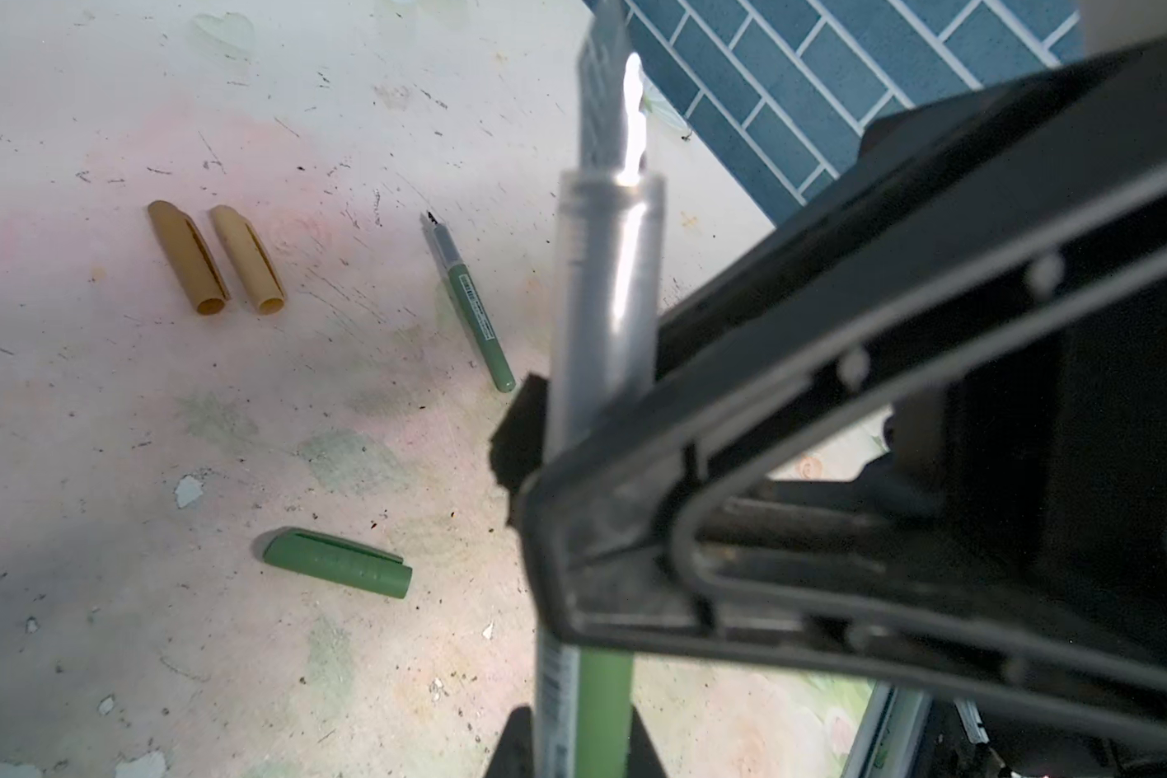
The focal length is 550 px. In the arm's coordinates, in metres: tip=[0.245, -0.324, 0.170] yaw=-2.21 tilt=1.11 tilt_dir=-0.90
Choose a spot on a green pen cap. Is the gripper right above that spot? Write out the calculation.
Green pen cap: at (339, 560)
Spot straight below the gripper: (372, 771)
Error right in the image: about -0.027 m
Error up in the image: about 0.071 m
Image right, in the arm's axes = (cos(yaw), sin(yaw)) = (cos(-2.21), sin(-2.21)) = (-0.597, -0.803)
Image up, in the arm's axes = (-sin(yaw), cos(yaw)) = (0.803, -0.597)
Move = error right * image right + error up * image up = -0.027 * (-0.597, -0.803) + 0.071 * (0.803, -0.597) = (0.073, -0.021) m
Target = tip + move = (0.245, -0.324) + (0.073, -0.021) = (0.318, -0.345) m
Length of the move = sqrt(0.073^2 + (-0.021)^2) = 0.076 m
Lined up (within 0.02 m)? 0.076 >= 0.02, so no
